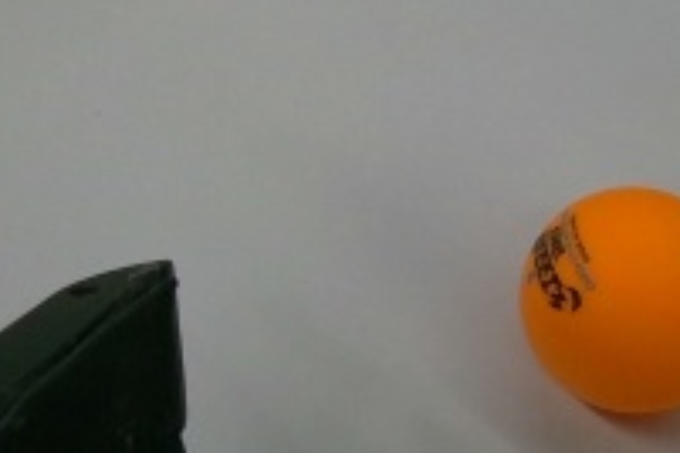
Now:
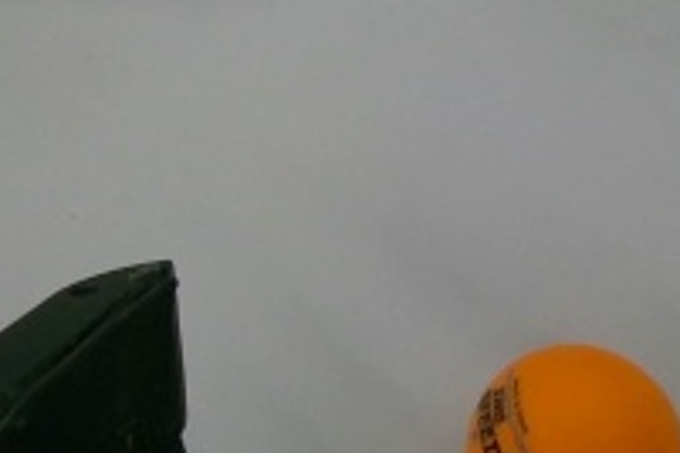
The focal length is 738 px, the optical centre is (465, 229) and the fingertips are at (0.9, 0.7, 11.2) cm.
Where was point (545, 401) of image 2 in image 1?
[605, 232]
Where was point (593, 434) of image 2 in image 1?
[658, 261]
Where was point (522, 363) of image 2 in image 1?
[579, 203]
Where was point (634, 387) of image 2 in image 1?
out of view
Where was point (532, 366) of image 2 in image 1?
[591, 205]
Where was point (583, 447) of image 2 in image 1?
[648, 273]
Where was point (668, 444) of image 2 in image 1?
out of view
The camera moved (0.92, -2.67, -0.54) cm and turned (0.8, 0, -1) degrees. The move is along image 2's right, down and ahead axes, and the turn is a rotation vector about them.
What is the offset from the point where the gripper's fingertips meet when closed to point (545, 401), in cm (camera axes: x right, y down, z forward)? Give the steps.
Match in image 1: (605, 232)
Lens distortion: small
With the camera's turn undone = (605, 232) rotated by (-0.8, 0, 1) degrees = (605, 245)
Disparity in y = 245 - 401 = -156 px
Pixels from centre = 245 - 229 = 16 px
Depth = (focal length × move down - pixels from centre × move ahead) / disparity = (738 × (-2.67) - 16 × (-0.54)) / (-156) = (-1970.46 - (-8.64)) / (-156) = -1961.82 / (-156) = 12.6 cm
Right of the camera = (x - centre x) × depth / focal length = (545 - 465) × 12.6 / 738 = 1.4 cm
Down from the camera = (y - centre y) × depth / focal length = (401 - 229) × 12.6 / 738 = 2.9 cm
Offset = (right, down, depth) - fingertips = (1.4, 2.9, 12.6) - (0.9, 0.7, 11.2) = (0.5, 2.2, 1.4) cm
Between the fingers? no
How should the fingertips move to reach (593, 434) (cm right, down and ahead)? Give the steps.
Match in image 1: (658, 261)
Lens distortion: small
With the camera's turn undone = (658, 261) rotated by (-0.8, 0, 1) degrees = (657, 275)
Disparity in y = 275 - 434 = -159 px
Pixels from centre = 275 - 229 = 46 px
Depth = (focal length × move down - pixels from centre × move ahead) / disparity = (738 × (-2.67) - 46 × (-0.54)) / (-159) = (-1970.46 - (-24.84)) / (-159) = -1945.62 / (-159) = 12.2 cm
Right of the camera = (x - centre x) × depth / focal length = (593 - 465) × 12.2 / 738 = 2.1 cm
Down from the camera = (y - centre y) × depth / focal length = (434 - 229) × 12.2 / 738 = 3.4 cm
Offset = (right, down, depth) - fingertips = (2.1, 3.4, 12.2) - (0.9, 0.7, 11.2) = (1.2, 2.7, 1.0) cm
Between the fingers? no
